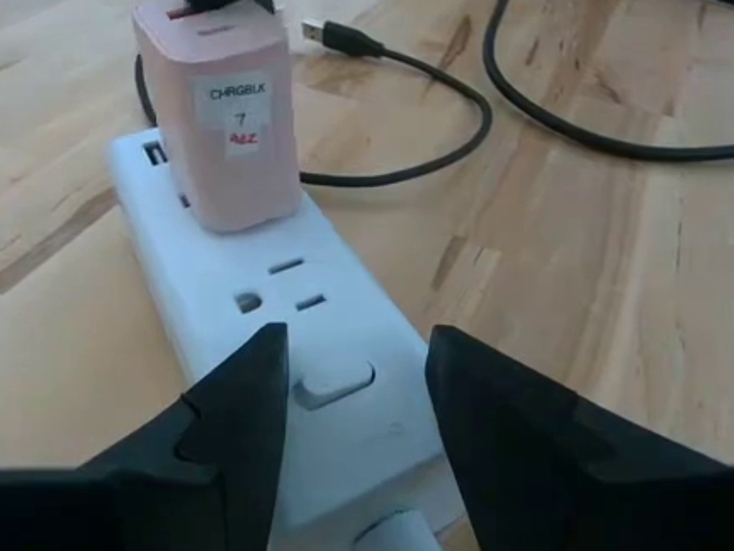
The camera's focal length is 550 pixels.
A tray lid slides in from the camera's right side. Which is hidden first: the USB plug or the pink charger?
the USB plug
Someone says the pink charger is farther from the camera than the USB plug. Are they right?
no
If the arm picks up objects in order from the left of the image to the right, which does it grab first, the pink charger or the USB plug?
the pink charger
